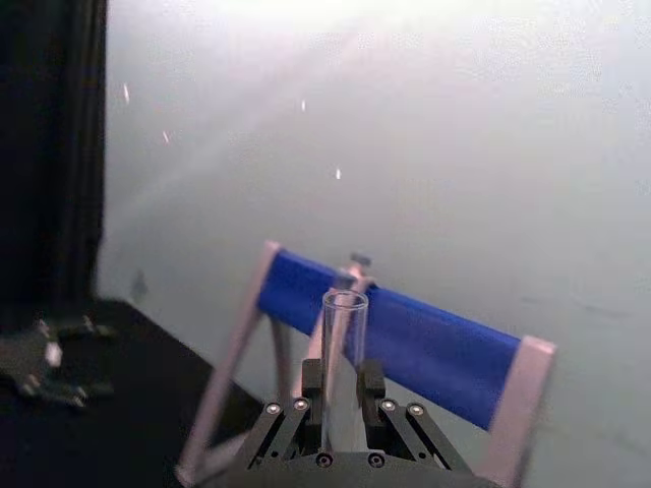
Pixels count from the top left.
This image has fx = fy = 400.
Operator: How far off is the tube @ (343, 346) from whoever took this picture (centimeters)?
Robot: 14.2 centimeters
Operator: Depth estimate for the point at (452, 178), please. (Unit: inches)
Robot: 16.5 inches
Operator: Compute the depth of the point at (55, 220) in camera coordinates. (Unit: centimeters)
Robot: 92.0 centimeters
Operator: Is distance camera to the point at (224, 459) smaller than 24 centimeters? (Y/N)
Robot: N
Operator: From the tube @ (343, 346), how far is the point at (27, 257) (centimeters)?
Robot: 102.5 centimeters
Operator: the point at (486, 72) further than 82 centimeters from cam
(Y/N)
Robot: N
